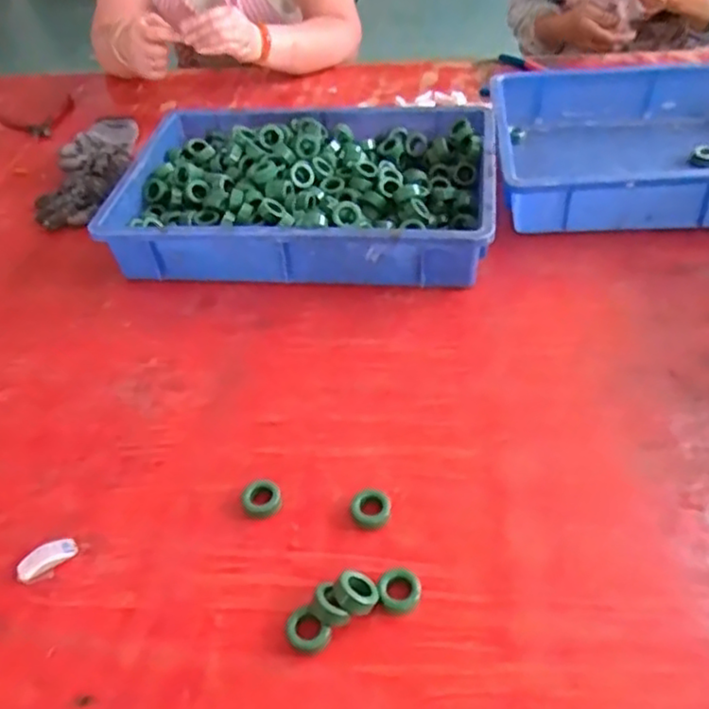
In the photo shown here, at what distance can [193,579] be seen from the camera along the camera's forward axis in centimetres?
51.9

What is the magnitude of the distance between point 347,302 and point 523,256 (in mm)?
206

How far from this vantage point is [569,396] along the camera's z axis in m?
0.61

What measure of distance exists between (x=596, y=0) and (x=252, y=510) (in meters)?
1.18

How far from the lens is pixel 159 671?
0.47 metres

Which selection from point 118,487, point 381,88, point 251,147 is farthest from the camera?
point 381,88

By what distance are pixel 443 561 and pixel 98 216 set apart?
51.7cm

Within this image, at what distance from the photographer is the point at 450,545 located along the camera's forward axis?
520mm

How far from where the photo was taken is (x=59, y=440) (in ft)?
2.04

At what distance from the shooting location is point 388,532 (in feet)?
1.74

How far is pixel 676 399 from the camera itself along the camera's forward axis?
59.7cm

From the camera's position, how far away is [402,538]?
52.6 centimetres

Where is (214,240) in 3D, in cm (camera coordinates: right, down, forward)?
(-15.2, -12.3, 73.8)

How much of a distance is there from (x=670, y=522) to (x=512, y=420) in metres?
0.15

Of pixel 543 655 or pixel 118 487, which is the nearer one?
pixel 543 655

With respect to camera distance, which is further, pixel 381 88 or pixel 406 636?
pixel 381 88

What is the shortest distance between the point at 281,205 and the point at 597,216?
1.158ft

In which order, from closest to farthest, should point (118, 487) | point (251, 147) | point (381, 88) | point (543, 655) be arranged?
point (543, 655) < point (118, 487) < point (251, 147) < point (381, 88)

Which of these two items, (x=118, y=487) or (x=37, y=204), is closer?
(x=118, y=487)

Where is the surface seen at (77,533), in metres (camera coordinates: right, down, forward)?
(-0.225, 0.145, 0.554)

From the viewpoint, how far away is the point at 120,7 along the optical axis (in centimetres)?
121.3

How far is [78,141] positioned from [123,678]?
0.77 metres

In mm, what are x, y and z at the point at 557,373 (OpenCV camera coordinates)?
(188, 18, 633)
